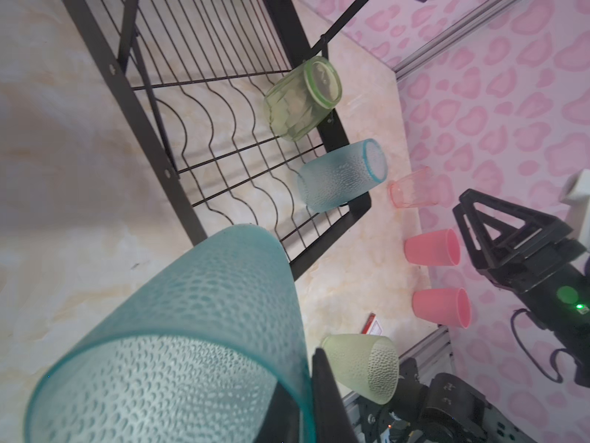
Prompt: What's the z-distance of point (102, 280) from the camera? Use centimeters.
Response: 24.4 centimetres.

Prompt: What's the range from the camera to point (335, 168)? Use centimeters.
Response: 33.8 centimetres.

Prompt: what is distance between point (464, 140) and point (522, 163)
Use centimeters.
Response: 14.4 centimetres.

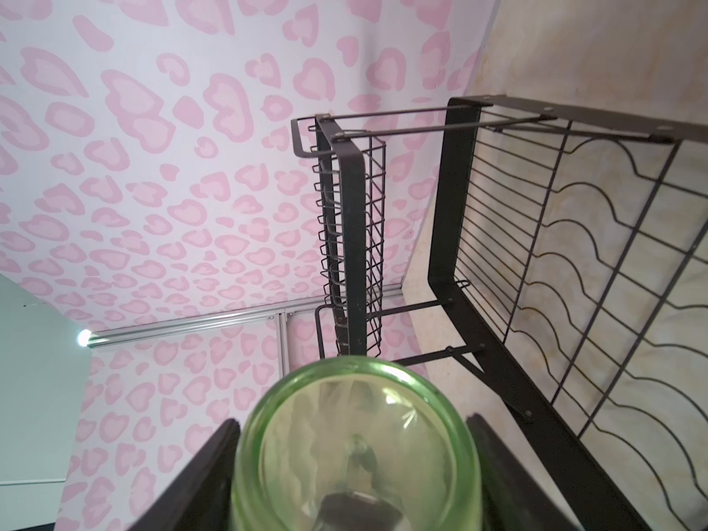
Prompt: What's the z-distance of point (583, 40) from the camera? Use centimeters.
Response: 28.0 centimetres.

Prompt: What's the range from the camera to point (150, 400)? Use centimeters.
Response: 80.8 centimetres.

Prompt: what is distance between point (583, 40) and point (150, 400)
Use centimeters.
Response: 108.5 centimetres.

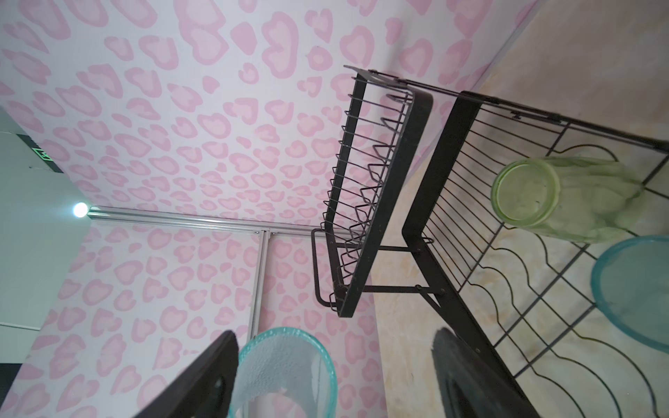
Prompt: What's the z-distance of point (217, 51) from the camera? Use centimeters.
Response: 42.2 centimetres.

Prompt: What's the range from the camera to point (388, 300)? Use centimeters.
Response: 69.9 centimetres.

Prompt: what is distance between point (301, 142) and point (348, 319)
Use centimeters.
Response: 59.0 centimetres.

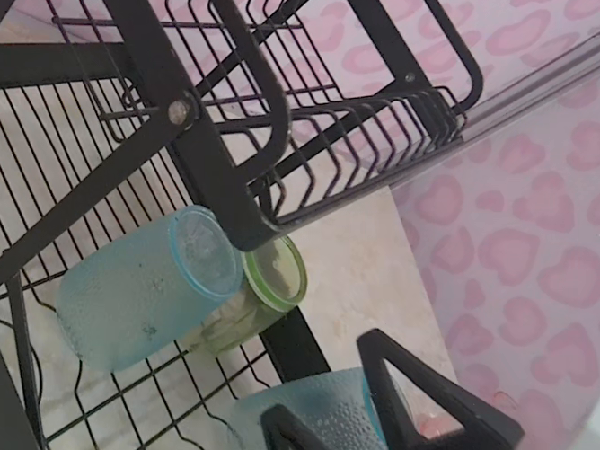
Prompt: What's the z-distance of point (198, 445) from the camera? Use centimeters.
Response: 46.2 centimetres.

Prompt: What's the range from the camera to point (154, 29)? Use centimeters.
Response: 22.1 centimetres.

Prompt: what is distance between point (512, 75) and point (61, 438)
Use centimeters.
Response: 75.5 centimetres.

